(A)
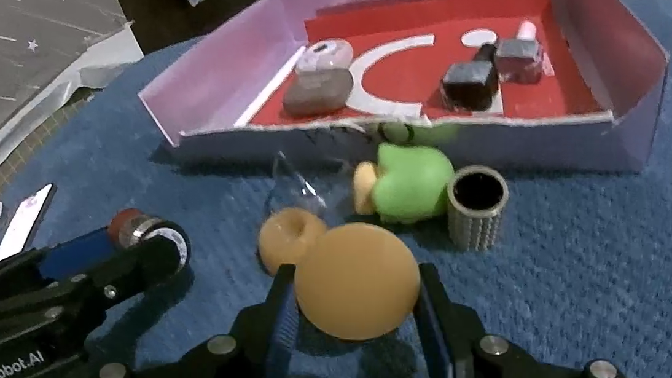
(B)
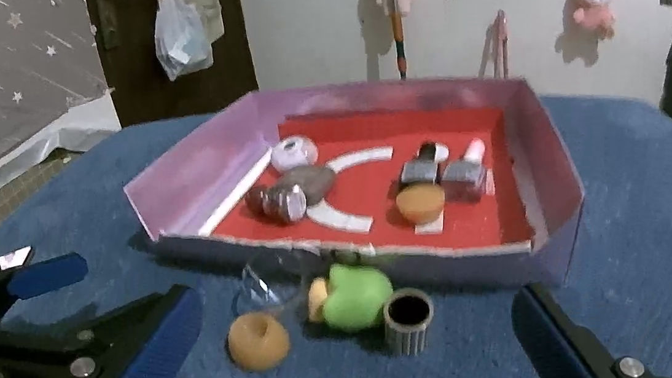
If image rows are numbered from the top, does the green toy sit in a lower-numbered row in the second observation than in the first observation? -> No.
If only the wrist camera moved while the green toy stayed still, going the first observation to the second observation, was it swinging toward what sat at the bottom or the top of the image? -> The top.
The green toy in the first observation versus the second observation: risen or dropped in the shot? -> Risen.
